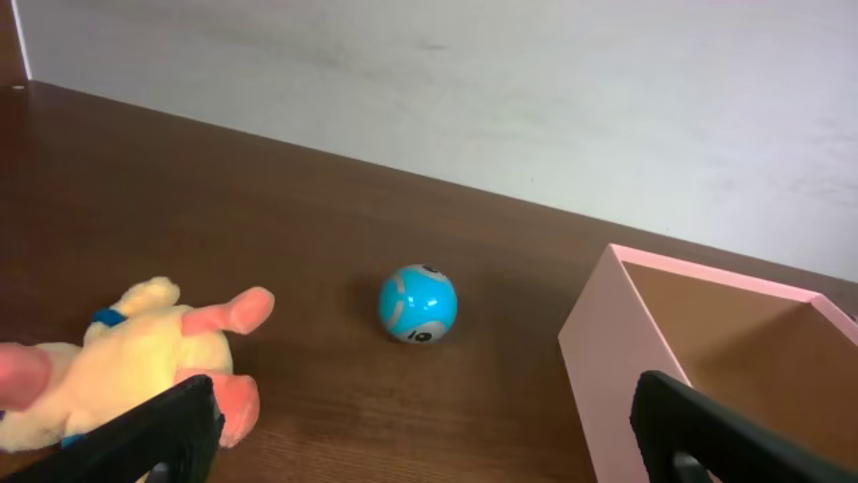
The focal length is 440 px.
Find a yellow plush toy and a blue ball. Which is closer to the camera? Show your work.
Yellow plush toy: pixel (128, 354), depth ≈ 21.9 cm
Blue ball: pixel (417, 305), depth ≈ 31.0 cm
Comparison: 21.9 < 31.0
Answer: yellow plush toy
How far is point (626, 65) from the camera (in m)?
0.536
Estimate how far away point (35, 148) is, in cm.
44.4
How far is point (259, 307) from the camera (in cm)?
22.8
